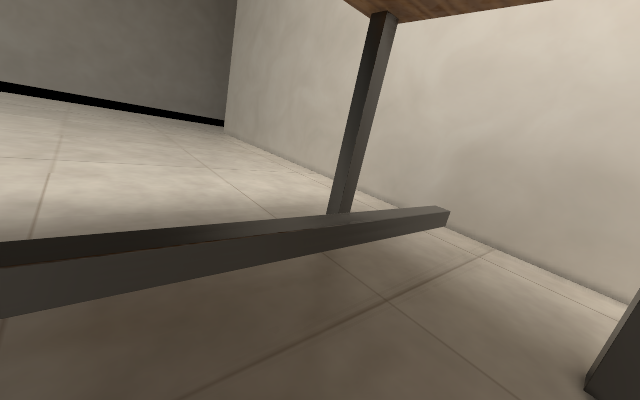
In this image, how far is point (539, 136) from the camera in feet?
3.340

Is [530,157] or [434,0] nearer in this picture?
[434,0]

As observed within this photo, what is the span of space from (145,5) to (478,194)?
19.218 feet

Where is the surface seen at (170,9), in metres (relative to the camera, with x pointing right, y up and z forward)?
(-2.629, 3.350, 4.672)

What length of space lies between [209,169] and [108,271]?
130.2 cm

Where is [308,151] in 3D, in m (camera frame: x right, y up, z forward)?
(-0.089, 0.377, 2.064)

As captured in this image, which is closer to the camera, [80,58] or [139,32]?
[80,58]

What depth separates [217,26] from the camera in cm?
520.7

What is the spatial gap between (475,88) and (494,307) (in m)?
0.951

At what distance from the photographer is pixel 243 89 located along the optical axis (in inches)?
112.77

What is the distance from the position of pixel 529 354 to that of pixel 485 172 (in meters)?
0.817

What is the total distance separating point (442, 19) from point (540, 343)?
1378mm

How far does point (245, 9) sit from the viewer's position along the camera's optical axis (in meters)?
2.784

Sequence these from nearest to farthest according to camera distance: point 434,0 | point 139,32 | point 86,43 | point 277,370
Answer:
point 277,370 → point 434,0 → point 86,43 → point 139,32

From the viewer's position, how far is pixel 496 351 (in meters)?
0.520

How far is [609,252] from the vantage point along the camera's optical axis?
0.889m

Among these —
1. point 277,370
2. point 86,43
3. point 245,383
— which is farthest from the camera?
point 86,43

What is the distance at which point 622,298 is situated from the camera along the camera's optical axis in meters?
0.870

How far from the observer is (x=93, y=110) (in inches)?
109.24

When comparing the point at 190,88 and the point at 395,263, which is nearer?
the point at 395,263

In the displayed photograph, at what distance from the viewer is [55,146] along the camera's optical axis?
4.043ft

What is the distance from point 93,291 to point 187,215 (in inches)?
25.75

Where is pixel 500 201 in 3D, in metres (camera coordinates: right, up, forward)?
(0.760, -0.006, 1.119)
